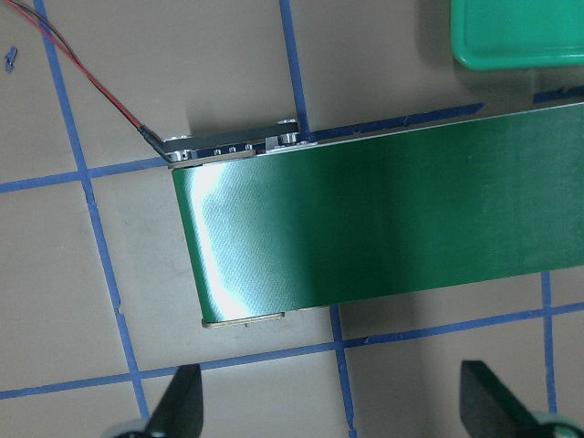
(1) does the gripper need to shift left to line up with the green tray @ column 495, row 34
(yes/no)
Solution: no
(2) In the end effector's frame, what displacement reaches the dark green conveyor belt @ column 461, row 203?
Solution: right by 137 millimetres; up by 48 millimetres; forward by 232 millimetres
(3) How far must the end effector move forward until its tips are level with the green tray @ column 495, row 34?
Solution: 290 millimetres
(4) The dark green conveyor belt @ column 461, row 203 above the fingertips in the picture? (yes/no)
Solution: yes
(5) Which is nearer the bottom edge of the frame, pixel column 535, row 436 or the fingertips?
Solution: pixel column 535, row 436
